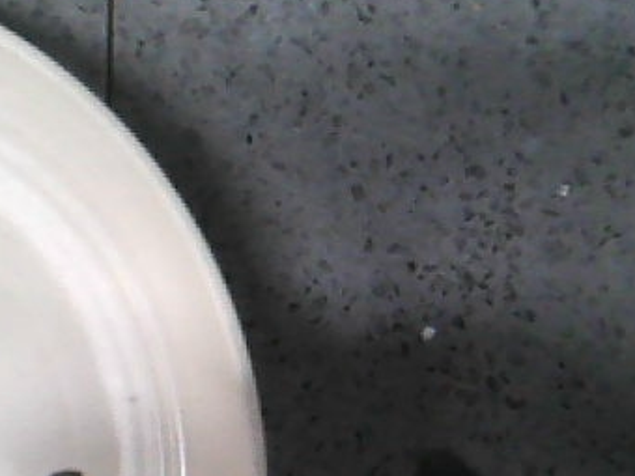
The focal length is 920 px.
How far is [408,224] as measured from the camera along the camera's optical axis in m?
0.197

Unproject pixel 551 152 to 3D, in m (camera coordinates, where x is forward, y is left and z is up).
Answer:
(0.201, -0.049, 0.018)

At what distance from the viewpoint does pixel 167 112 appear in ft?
0.650

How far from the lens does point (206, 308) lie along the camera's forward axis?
16.7 cm

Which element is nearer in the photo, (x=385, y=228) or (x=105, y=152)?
(x=105, y=152)

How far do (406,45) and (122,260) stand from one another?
0.251 feet

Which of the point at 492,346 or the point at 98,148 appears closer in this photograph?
the point at 98,148

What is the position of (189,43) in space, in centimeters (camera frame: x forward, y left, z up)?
(20.0, 2.8, 4.2)

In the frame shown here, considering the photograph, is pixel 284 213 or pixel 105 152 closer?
pixel 105 152

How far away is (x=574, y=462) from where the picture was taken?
192mm

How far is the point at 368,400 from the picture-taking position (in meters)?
0.192

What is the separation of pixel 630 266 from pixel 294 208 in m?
0.071

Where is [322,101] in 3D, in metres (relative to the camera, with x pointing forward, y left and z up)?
(0.200, -0.001, 0.029)

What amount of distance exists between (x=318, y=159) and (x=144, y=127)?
38 millimetres

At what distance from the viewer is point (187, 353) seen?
0.176 metres

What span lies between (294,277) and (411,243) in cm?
2.6

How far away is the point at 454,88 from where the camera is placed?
202 millimetres

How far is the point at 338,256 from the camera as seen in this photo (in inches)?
7.70

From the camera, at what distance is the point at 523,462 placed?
191 mm

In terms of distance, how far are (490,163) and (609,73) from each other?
0.105 ft

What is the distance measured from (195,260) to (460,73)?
7.5cm
